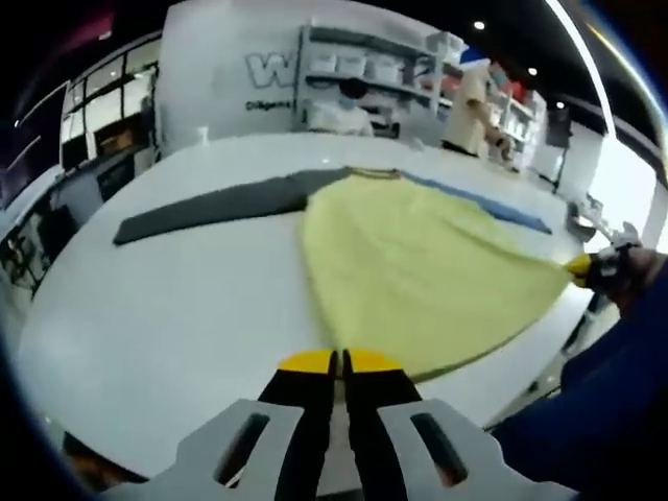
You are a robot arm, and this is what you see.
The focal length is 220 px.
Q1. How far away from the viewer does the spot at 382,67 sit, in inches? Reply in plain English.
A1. From the lens, the spot at 382,67 is about 68 in away.

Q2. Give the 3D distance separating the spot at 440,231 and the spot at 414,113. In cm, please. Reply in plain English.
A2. The actual distance between the spot at 440,231 and the spot at 414,113 is close to 311 cm.

